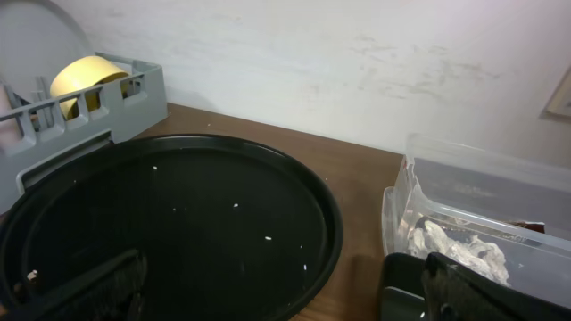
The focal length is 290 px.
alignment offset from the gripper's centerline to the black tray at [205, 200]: 10 centimetres to the left / 14 centimetres down
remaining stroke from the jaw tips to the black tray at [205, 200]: 25 centimetres
